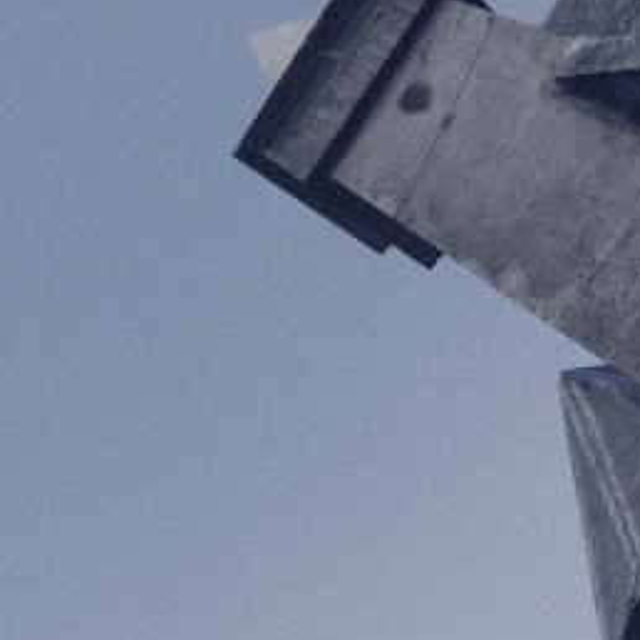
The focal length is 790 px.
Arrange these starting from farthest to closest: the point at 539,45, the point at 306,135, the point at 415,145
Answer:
the point at 306,135, the point at 415,145, the point at 539,45

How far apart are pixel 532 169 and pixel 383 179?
235 cm

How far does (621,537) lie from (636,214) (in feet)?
18.8

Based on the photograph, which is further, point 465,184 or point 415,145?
point 415,145

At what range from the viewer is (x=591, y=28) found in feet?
35.5

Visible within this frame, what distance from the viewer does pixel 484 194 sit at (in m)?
10.7

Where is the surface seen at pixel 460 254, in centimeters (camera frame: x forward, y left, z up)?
(1068, -181, 83)

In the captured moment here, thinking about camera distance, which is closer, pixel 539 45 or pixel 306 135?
pixel 539 45

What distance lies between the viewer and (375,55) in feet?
41.2

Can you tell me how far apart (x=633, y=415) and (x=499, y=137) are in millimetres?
5869

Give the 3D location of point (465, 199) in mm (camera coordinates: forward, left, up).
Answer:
(10902, -1898, 1566)

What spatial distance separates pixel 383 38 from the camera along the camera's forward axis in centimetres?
1258

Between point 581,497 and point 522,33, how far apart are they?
335 inches

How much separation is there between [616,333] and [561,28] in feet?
17.3

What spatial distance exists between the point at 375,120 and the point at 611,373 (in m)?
6.80

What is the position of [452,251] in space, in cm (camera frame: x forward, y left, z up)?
(1076, -172, 87)

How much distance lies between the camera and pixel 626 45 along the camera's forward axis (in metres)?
8.81

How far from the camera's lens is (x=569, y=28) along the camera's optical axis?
11702 mm

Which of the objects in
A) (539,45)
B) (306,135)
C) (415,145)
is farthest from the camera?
(306,135)

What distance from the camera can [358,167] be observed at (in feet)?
40.6

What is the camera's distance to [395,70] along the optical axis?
1249 cm

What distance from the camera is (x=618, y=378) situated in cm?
1478
